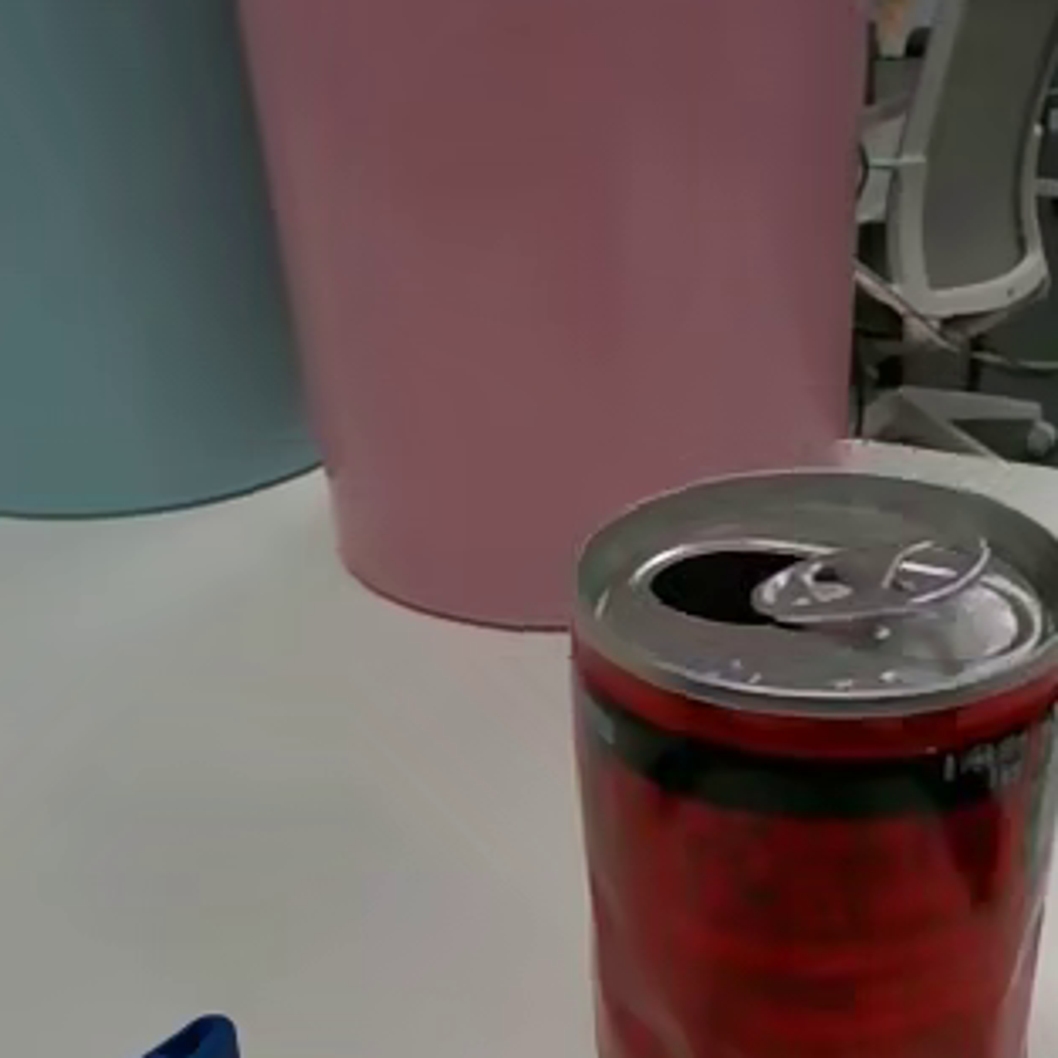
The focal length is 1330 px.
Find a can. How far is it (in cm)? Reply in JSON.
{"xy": [826, 931], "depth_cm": 12.5}
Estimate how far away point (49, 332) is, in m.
0.38
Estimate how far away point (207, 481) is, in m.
0.41
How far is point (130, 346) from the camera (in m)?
0.38
